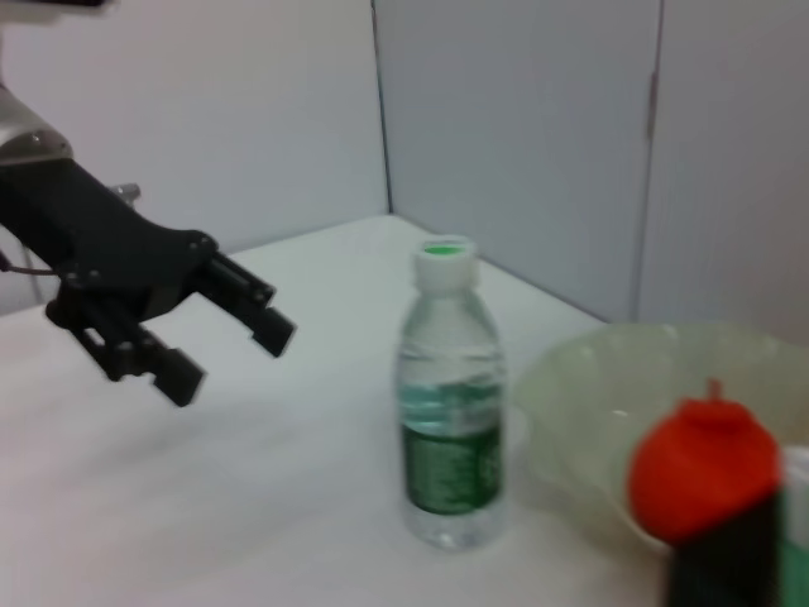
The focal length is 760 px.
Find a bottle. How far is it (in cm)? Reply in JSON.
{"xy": [450, 369], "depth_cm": 38.9}
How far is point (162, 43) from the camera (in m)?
0.760
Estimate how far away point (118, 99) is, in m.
0.760
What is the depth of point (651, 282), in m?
0.601
